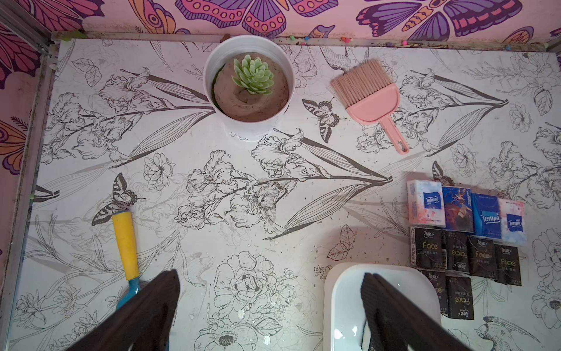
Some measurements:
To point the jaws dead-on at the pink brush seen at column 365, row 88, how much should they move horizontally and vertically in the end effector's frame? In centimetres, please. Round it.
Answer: It's 19 centimetres right and 5 centimetres up in the gripper's frame.
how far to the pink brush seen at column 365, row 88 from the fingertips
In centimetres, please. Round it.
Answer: About 43 centimetres.
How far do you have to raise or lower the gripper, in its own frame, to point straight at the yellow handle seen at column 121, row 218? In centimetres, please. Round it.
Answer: Move 12 centimetres down.
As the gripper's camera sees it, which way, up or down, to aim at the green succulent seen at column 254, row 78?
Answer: That's a move up.
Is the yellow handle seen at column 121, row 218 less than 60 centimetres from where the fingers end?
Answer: Yep
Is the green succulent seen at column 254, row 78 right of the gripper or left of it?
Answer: The answer is left.
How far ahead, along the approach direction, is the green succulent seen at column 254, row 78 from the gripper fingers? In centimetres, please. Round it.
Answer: Around 23 centimetres forward.
